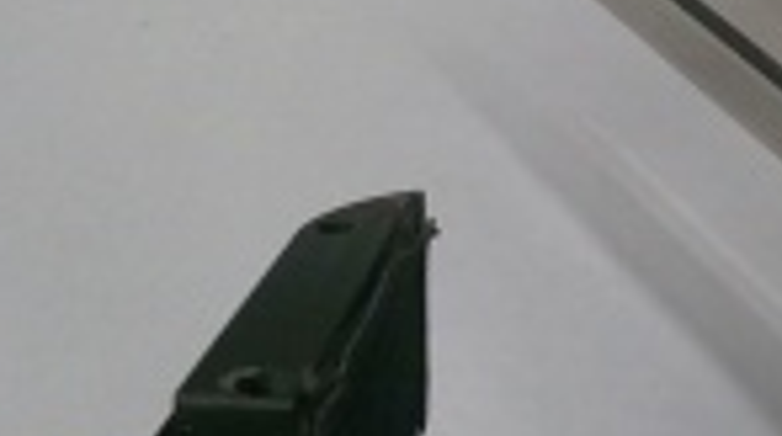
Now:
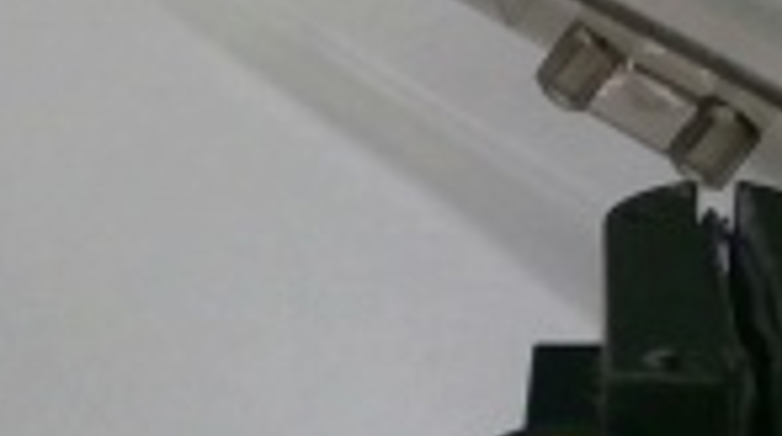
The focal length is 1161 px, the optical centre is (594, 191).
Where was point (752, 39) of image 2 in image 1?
out of view
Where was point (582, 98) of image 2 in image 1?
out of view
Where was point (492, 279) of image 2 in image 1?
out of view
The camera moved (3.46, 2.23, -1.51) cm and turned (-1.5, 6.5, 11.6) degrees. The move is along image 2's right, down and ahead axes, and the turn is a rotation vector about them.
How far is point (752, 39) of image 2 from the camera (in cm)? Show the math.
Same point in image 1: out of view, so can't triangulate
Estimated depth ≈ 22.6 cm
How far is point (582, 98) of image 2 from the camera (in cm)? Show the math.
Same point in image 1: out of view, so can't triangulate
Estimated depth ≈ 17.8 cm
